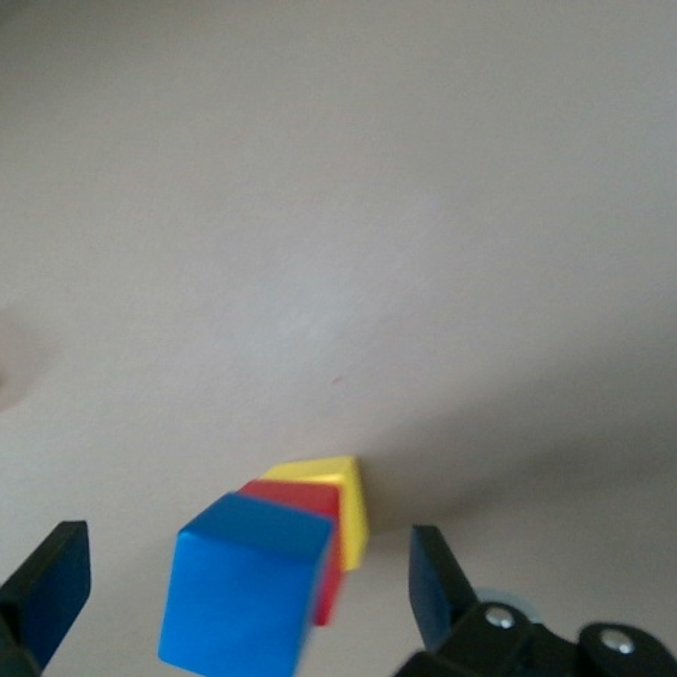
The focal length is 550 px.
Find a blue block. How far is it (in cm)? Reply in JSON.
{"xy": [243, 598], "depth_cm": 16.3}
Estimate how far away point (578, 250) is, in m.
0.297
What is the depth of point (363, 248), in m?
0.324
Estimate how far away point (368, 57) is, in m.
0.323
